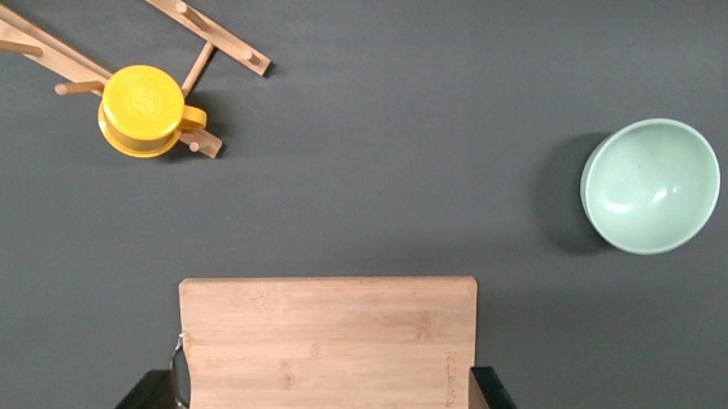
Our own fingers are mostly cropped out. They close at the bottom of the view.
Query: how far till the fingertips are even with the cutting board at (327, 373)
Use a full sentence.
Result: The gripper's remaining advance to be level with the cutting board at (327, 373) is 39.7 cm.
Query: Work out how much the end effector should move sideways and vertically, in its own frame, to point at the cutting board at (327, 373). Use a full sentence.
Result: The sideways and vertical offset from the gripper's axis to the cutting board at (327, 373) is 2.2 cm left and 15.9 cm down.
